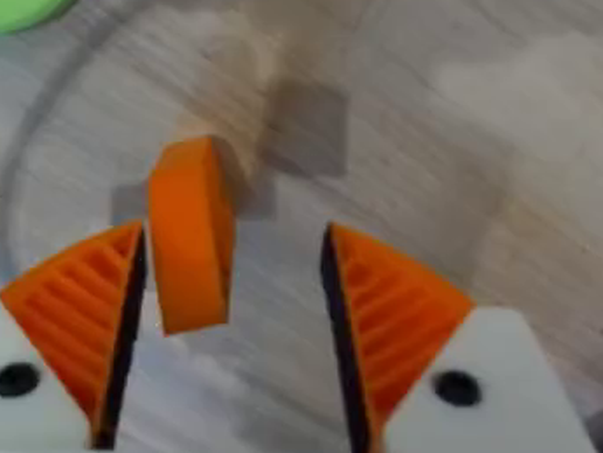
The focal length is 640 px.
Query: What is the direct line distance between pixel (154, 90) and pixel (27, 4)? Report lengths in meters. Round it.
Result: 0.06 meters.
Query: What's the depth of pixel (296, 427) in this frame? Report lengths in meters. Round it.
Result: 0.30 meters.
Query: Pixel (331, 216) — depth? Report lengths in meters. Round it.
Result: 0.27 meters.
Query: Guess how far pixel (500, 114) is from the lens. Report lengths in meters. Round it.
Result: 0.26 meters.
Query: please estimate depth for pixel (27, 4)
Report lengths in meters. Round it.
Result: 0.21 meters.
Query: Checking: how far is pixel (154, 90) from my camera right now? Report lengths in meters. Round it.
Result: 0.25 meters.
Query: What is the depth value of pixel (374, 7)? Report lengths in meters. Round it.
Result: 0.24 meters.
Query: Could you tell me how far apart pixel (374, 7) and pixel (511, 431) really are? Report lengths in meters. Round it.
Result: 0.16 meters.
